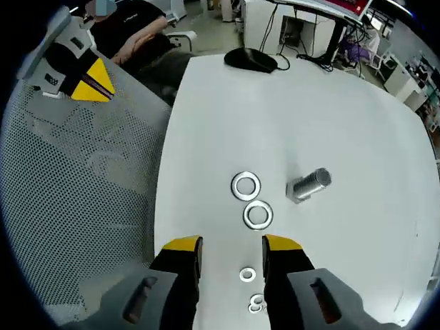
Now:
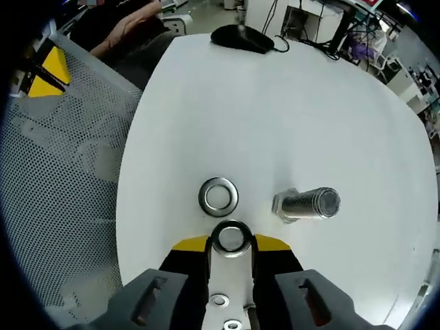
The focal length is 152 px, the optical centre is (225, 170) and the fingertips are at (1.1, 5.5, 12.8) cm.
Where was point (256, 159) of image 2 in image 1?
[271, 156]
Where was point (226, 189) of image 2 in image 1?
[251, 180]
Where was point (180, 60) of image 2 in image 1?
[200, 80]
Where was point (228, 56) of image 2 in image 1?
[240, 76]
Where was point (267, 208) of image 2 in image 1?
[282, 192]
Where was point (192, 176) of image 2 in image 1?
[223, 171]
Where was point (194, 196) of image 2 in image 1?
[227, 186]
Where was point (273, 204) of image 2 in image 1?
[286, 189]
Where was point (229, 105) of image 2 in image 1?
[246, 117]
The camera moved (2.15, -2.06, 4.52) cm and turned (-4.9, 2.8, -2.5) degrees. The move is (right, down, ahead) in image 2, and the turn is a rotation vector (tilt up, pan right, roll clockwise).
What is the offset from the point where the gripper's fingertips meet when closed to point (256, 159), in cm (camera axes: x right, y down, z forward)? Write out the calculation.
Same point in image 1: (271, 156)
Lens distortion: too large to triangulate
Estimated depth ≈ 14.6 cm
Right of the camera = (x - centre x) · depth / focal length = (256 - 225) · 14.6 / 152 = 3.0 cm
Down from the camera = (y - centre y) · depth / focal length = (159 - 170) · 14.6 / 152 = -1.1 cm
Offset = (right, down, depth) - fingertips = (3.0, -1.1, 14.6) - (1.1, 5.5, 12.8) = (1.9, -6.6, 1.8) cm
Is that point where the fingertips would close? no
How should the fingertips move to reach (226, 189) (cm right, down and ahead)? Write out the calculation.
Same point in image 1: (251, 180)
Lens distortion: small
With the camera's turn undone = (251, 180) rotated by (4.9, -2.8, 2.5) degrees = (243, 168)
Disparity in y = 168 - 189 = -21 px
Pixels from centre = 168 - 170 = -2 px
Depth = (focal length · move down - pixels from centre · move ahead) / disparity = (152 · (-2.06) - (-2) · 4.52) / (-21) = (-313.12 - (-9.04)) / (-21) = -304.08 / (-21) = 14.5 cm
Right of the camera = (x - centre x) · depth / focal length = (226 - 225) · 14.5 / 152 = 0.1 cm
Down from the camera = (y - centre y) · depth / focal length = (189 - 170) · 14.5 / 152 = 1.8 cm
Offset = (right, down, depth) - fingertips = (0.1, 1.8, 14.5) - (1.1, 5.5, 12.8) = (-1.0, -3.7, 1.7) cm
Is that point where the fingertips would close? no
